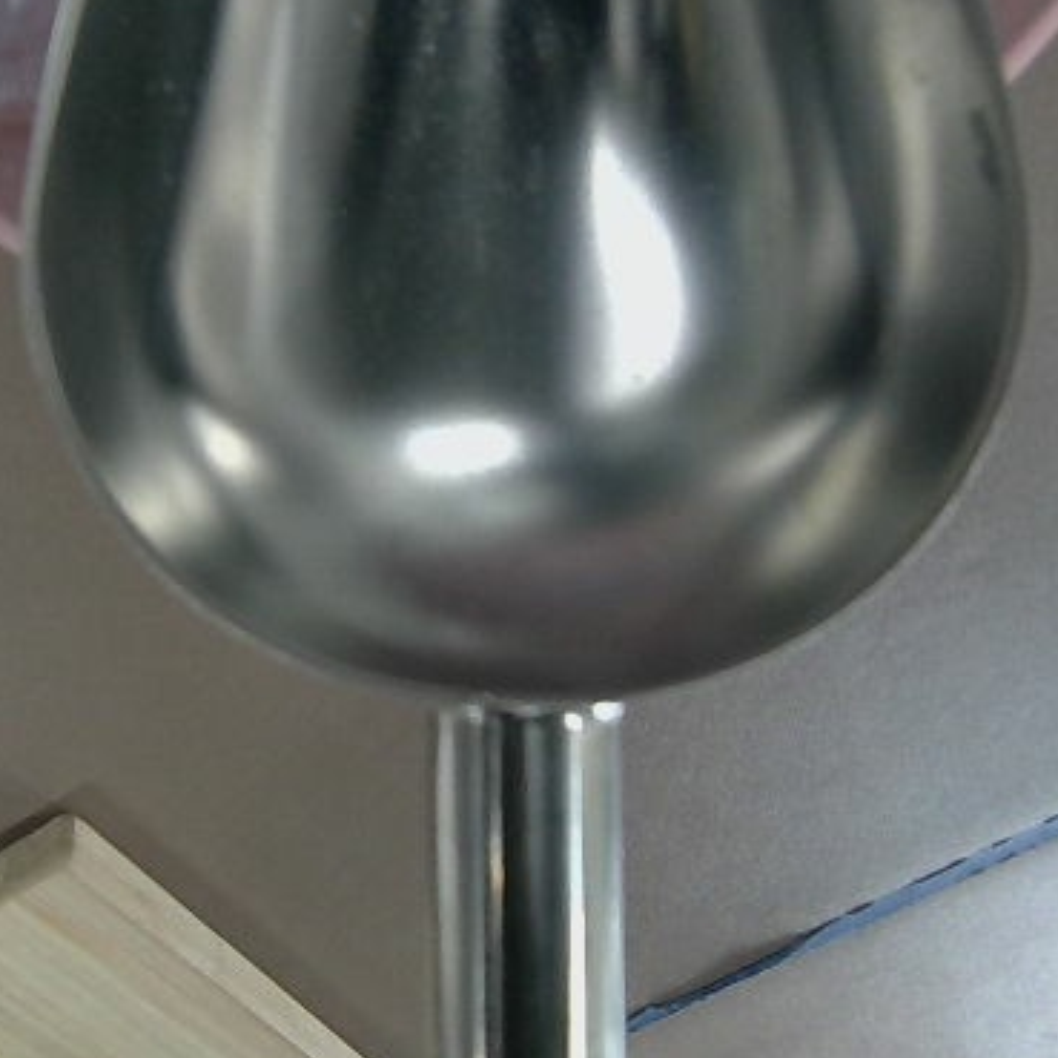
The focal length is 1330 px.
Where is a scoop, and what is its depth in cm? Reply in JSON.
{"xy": [523, 213], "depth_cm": 11.4}
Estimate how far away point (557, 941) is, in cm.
10.6
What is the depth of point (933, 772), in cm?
40.3
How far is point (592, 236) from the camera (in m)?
0.114
